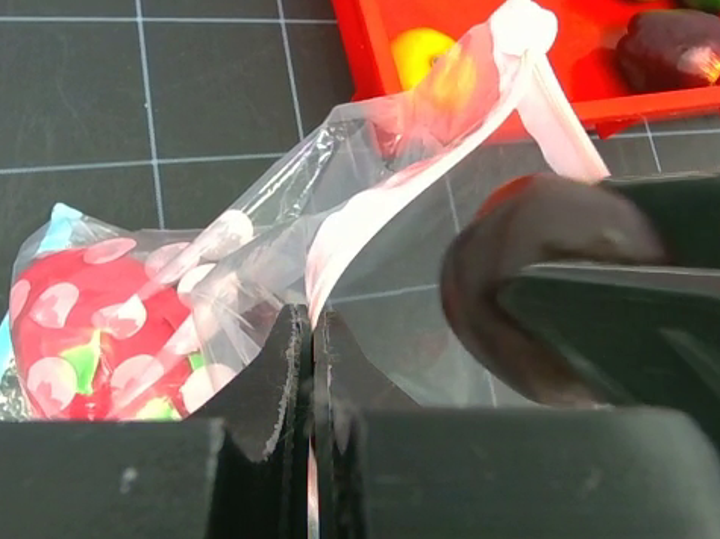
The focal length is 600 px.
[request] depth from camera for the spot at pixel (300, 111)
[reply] Close to 43.1 cm.
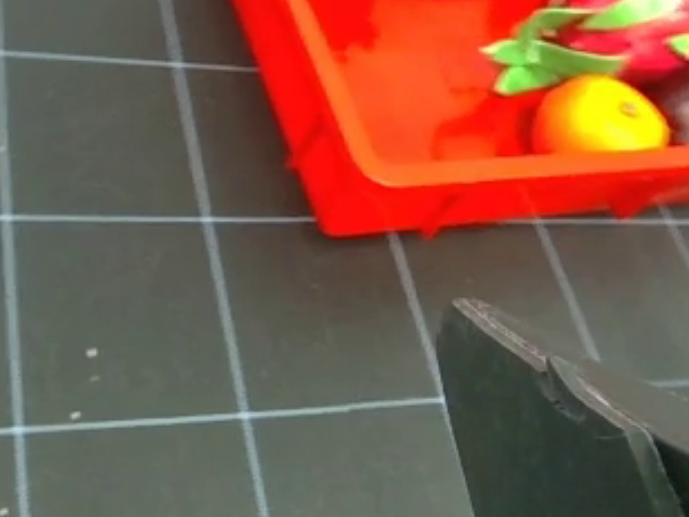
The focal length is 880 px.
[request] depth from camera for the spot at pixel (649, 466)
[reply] Close to 8.9 cm.
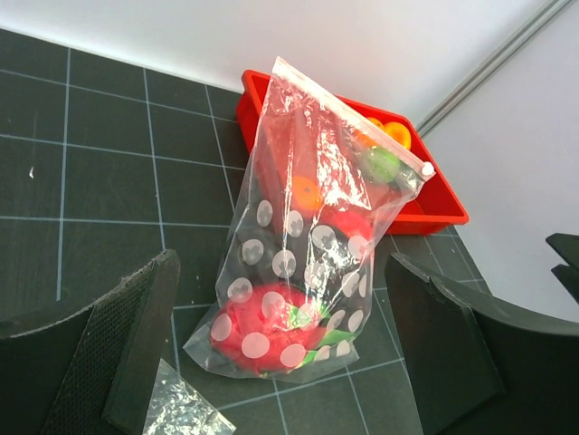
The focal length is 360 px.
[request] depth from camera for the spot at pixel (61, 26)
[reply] Close to 51.0 cm.
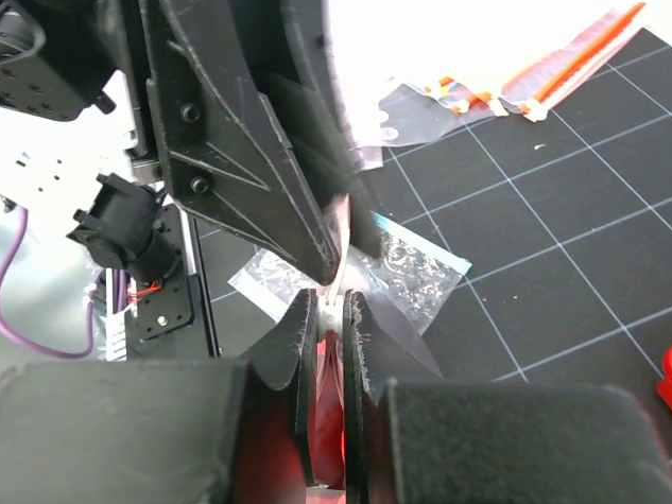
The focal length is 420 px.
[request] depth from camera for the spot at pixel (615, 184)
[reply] Close to 47.1 cm.
